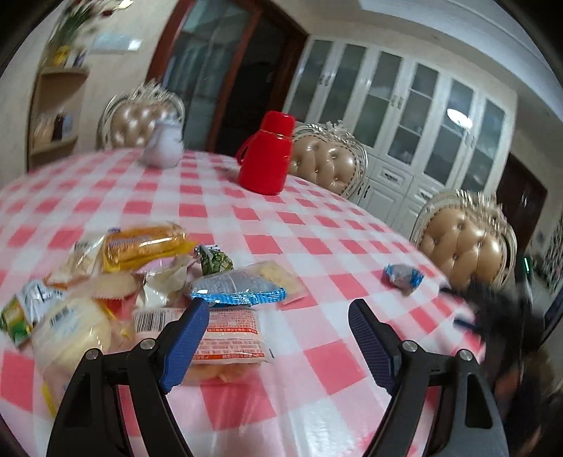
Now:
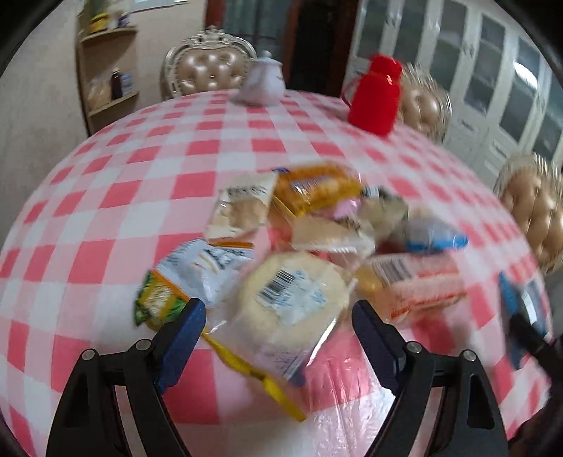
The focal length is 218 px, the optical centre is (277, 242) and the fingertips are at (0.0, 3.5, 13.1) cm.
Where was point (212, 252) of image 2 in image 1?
[40, 289]
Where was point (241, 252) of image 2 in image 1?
[60, 292]
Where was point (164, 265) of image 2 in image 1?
[20, 294]
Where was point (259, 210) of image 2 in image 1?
[86, 262]
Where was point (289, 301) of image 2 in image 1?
[57, 327]
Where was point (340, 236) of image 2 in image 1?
[124, 287]
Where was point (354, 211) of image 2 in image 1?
[161, 267]
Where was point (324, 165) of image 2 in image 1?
[154, 226]
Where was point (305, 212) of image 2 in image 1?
[120, 266]
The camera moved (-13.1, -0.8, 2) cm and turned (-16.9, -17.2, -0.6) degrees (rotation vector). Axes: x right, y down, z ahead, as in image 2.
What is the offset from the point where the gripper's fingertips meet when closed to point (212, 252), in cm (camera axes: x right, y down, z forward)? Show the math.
Same point in image 1: (40, 289)
Lens distortion: too large to triangulate
Estimated depth ≈ 14.8 cm
Right of the camera ≈ -4.6 cm
Down from the camera ≈ 0.7 cm
From the fingertips = (right, down, depth) - fingertips = (-4.6, 0.7, 14.8) - (0.0, 3.5, 13.1) = (-4.6, -2.8, 1.7) cm
Would closing now pinch that exact spot? no
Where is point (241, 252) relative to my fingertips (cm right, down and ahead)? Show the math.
Same point in image 1: (60, 292)
Lens distortion: too large to triangulate
Estimated depth ≈ 16.1 cm
Right of the camera = (x - centre x) × depth / focal length = (241 - 277) × 16.1 / 218 = -2.7 cm
Down from the camera = (y - centre y) × depth / focal length = (252 - 242) × 16.1 / 218 = 0.7 cm
From the fingertips = (right, down, depth) - fingertips = (-2.7, 0.7, 16.1) - (0.0, 3.5, 13.1) = (-2.7, -2.8, 3.0) cm
Would closing now pinch that exact spot? no
